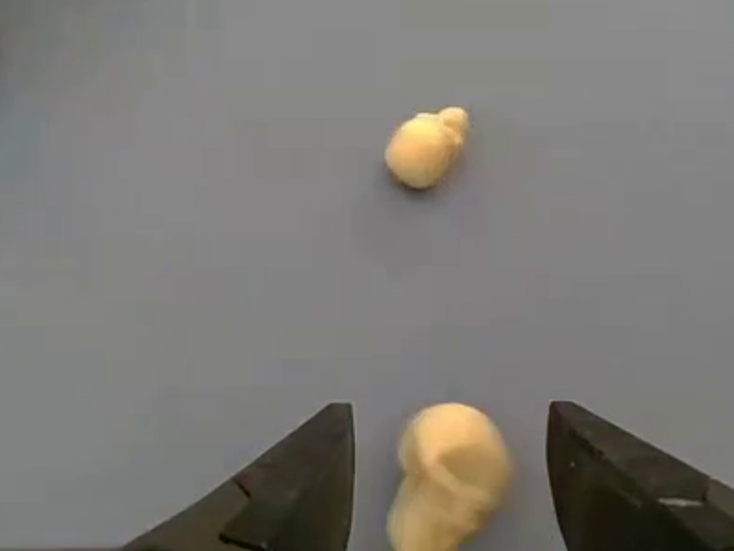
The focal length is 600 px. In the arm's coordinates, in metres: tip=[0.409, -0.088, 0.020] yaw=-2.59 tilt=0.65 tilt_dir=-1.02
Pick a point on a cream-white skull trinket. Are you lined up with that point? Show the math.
Cream-white skull trinket: pixel (446, 485)
Where the gripper would land if lowered straight down: (451, 440)
Offset right in the image ≈ -0.001 m
Offset up in the image ≈ -0.009 m
Image right, in the arm's axes = (cos(yaw), sin(yaw)) = (cos(-2.59), sin(-2.59)) = (-0.852, -0.524)
Image up, in the arm's axes = (-sin(yaw), cos(yaw)) = (0.524, -0.852)
Move = offset right * image right + offset up * image up = -0.001 * (-0.852, -0.524) + (-0.009) * (0.524, -0.852) = (-0.004, 0.008) m
Target = tip + move = (0.409, -0.088) + (-0.004, 0.008) = (0.405, -0.080) m
Distance to move = sqrt((-0.004)^2 + 0.008^2) = 0.009 m
Lined up (within 0.02 m)? 0.009 < 0.02, so yes
